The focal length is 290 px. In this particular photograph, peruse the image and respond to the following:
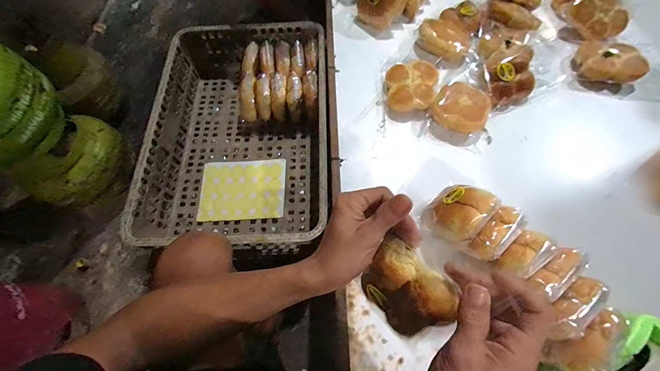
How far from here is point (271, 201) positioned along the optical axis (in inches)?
29.54

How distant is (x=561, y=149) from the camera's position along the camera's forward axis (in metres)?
0.610

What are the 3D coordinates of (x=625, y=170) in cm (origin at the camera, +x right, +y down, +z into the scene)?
(59.4, -3.0, 57.6)

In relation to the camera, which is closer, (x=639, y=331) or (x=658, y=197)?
(x=639, y=331)

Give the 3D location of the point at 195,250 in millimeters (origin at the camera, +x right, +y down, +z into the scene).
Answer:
(-186, 90, 395)

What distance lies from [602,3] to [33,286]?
171.7cm

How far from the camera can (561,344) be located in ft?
1.267

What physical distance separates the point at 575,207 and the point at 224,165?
83.9 centimetres

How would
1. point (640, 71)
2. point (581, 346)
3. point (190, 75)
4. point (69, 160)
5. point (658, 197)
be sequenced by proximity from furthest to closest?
point (190, 75), point (69, 160), point (640, 71), point (658, 197), point (581, 346)

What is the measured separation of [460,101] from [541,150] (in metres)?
0.205

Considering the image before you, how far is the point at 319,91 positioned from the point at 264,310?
0.563 metres

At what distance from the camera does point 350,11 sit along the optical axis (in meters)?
0.791

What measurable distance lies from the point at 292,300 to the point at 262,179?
1.657 feet

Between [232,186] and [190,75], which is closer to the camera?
[232,186]

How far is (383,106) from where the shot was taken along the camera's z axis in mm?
654

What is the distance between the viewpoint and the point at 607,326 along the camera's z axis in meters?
0.372

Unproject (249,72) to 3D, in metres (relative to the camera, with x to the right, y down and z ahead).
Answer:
(-0.230, -0.326, 0.821)

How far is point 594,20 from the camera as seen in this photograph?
0.698 m

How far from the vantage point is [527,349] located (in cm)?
22.0

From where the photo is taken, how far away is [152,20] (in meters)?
0.922

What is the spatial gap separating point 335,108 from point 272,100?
8.54 inches

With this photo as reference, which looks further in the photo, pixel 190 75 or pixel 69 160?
pixel 190 75

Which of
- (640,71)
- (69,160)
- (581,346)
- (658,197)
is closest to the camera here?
(581,346)
